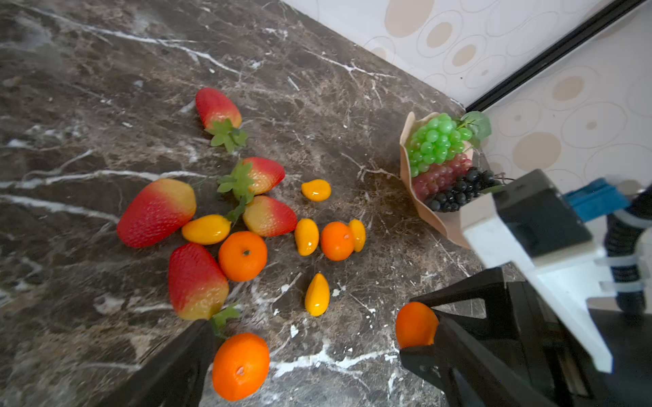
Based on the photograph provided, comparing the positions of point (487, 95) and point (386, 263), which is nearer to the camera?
point (386, 263)

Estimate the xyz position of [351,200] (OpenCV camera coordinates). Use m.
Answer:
(0.042, -0.003, 0.336)

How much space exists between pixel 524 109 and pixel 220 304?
903 millimetres

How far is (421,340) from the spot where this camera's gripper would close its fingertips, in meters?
0.122

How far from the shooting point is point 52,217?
0.558ft

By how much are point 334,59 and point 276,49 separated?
0.420 feet

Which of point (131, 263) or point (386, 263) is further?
point (386, 263)

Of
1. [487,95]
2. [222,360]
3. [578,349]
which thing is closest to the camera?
[578,349]

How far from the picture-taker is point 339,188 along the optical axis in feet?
1.082

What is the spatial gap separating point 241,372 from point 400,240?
0.270m

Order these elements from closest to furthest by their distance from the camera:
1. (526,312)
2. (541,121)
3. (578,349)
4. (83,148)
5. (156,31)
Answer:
(578,349), (526,312), (83,148), (156,31), (541,121)

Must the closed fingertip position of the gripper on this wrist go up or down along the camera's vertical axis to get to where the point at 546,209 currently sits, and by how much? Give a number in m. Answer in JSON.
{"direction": "up", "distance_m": 0.048}

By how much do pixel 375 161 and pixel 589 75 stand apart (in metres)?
0.642

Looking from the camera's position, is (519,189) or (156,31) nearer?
(519,189)

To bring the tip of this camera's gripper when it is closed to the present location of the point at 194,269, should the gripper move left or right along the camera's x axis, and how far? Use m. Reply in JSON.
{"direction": "left", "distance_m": 0.102}

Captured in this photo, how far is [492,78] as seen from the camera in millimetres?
688

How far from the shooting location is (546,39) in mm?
594

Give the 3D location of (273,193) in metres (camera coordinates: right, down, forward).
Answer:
(-0.060, -0.011, 0.273)

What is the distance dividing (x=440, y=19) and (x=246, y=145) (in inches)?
21.34

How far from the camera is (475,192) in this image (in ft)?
1.394

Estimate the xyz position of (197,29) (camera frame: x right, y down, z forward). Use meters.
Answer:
(-0.166, -0.214, 0.300)

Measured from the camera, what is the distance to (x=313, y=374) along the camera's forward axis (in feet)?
0.738

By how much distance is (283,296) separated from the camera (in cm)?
23.7

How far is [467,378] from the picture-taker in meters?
0.076

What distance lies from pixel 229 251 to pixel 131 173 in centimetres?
11.1

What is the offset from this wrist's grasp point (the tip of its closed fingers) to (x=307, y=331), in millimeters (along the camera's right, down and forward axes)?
(-15, 73, 142)

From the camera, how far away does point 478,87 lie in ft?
2.338
